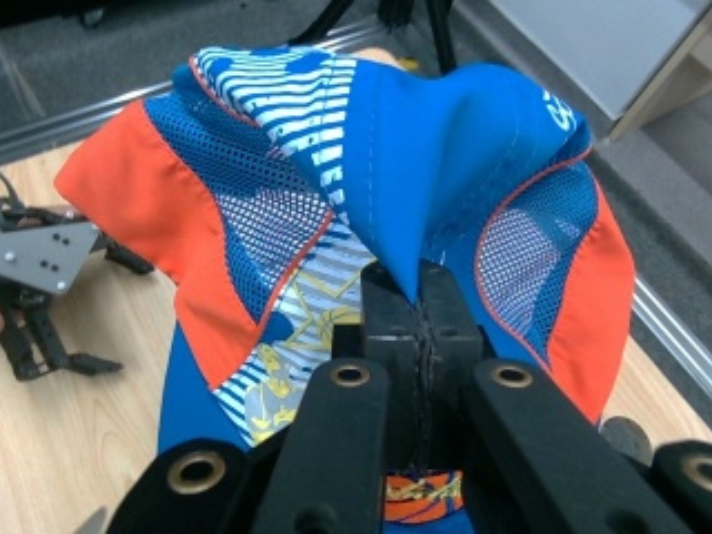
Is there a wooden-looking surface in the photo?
Yes, there is a light wooden-looking surface.
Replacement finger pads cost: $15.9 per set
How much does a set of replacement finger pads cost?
$15.9 per set
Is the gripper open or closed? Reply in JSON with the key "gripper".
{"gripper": "closed"}
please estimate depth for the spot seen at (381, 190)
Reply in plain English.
The scene depth at the spot seen at (381, 190) is 95 mm.
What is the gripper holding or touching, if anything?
a blue and orange garment
